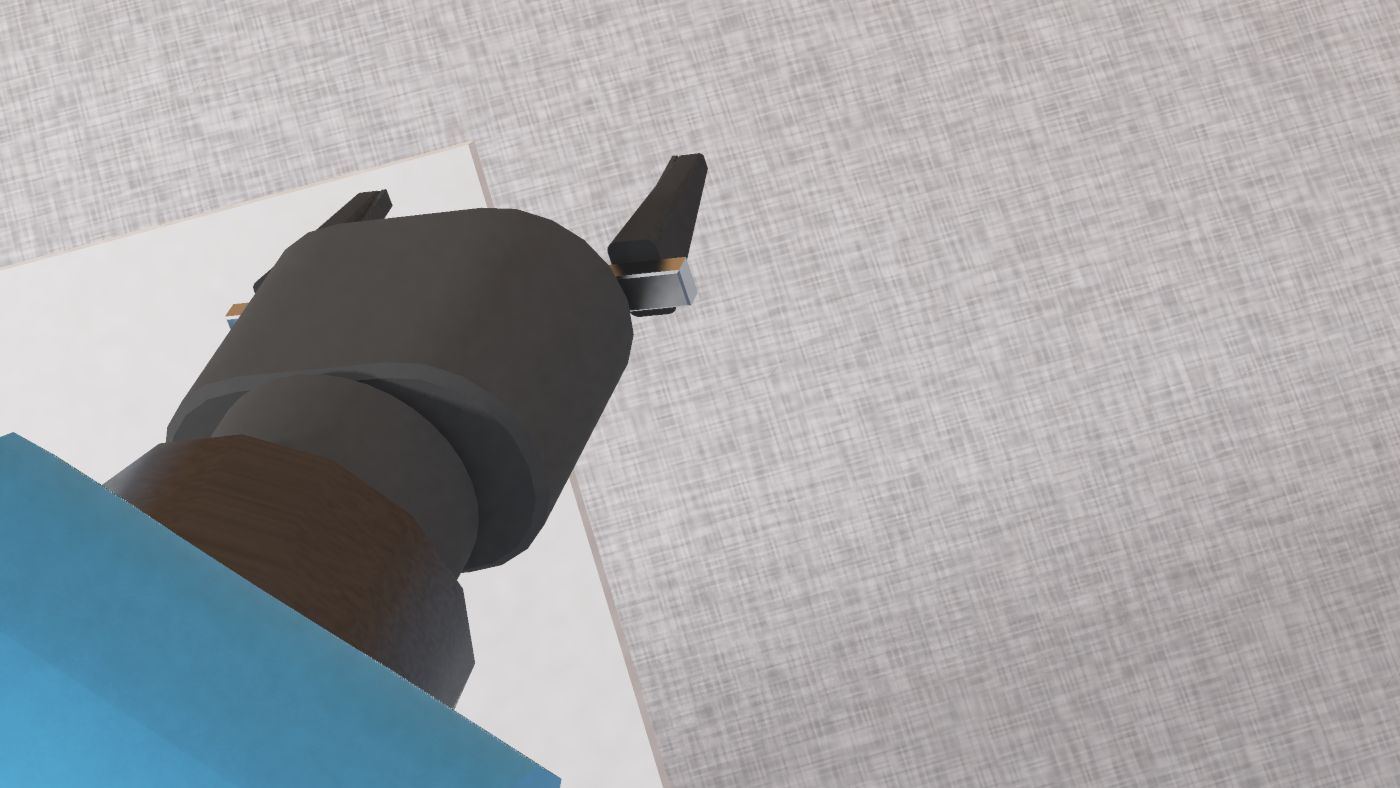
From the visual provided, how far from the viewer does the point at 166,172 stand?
1.756 metres

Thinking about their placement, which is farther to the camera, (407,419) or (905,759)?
(905,759)

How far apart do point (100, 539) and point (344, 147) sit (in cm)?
116.1

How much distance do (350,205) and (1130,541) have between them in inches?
36.21

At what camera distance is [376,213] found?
808 millimetres

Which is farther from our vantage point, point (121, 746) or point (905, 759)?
point (905, 759)

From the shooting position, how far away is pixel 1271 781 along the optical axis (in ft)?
5.358

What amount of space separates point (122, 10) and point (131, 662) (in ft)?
4.063

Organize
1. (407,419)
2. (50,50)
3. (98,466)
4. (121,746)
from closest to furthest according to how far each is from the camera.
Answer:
(121,746), (407,419), (98,466), (50,50)

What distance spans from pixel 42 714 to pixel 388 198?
253 mm

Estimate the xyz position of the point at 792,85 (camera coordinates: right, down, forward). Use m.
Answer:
(0.046, -0.152, 1.771)

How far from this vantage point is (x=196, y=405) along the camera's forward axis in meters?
0.712

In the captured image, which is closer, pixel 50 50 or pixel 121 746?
pixel 121 746

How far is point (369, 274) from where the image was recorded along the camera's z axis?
2.389ft

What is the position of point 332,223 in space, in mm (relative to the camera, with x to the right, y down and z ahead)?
(-82, -38, 801)

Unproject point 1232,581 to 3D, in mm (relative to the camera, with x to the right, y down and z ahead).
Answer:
(248, 87, 1670)

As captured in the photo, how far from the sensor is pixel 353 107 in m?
1.769

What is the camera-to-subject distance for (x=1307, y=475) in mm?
1689

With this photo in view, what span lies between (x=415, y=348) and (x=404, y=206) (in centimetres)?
26.6

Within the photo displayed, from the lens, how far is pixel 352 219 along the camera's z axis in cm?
80.1

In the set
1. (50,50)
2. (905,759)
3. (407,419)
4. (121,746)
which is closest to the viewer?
(121,746)

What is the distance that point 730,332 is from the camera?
5.645 ft
